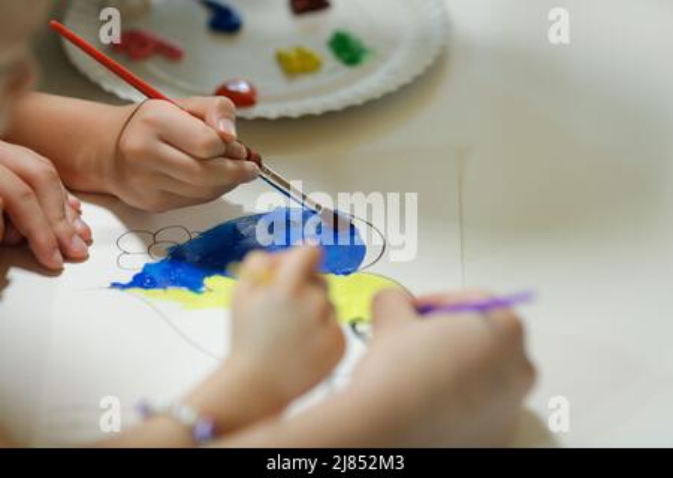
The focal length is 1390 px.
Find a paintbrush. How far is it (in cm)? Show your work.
Position in the image: (250, 154)
Edge pixels: (50, 23), (349, 226)
Size in the image = √((349 − 50)² + (226 − 23)²) = 361 px
Actual size ≈ 18.6 cm
Distance from the camera = focal length × actual size ÷ size in the image = 1390 × 18.6 ÷ 361 = 71.6 cm
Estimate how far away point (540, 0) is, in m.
0.92
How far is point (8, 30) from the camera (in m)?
0.48
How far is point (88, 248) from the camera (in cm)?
69.3
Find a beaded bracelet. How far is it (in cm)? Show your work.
Position in the image: (183, 417)
Edge pixels: (141, 402), (214, 432)
Size in the image = √((214 − 141)² + (432 − 402)²) = 79 px
Actual size ≈ 2.9 cm
Distance from the camera = focal length × actual size ÷ size in the image = 1390 × 2.9 ÷ 79 = 51.0 cm
